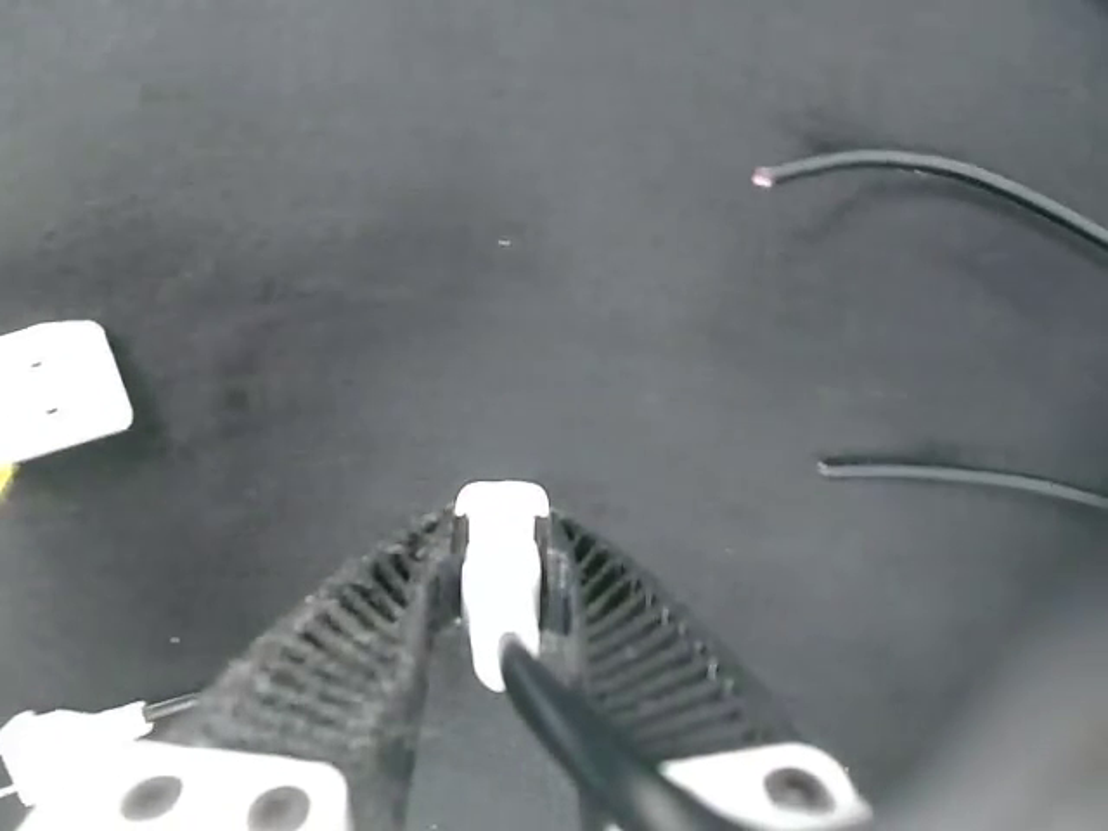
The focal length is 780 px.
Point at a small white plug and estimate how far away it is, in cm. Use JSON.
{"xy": [504, 580], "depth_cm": 11.6}
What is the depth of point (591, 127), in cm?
19.8
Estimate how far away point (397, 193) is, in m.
0.202
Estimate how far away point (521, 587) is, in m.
0.116
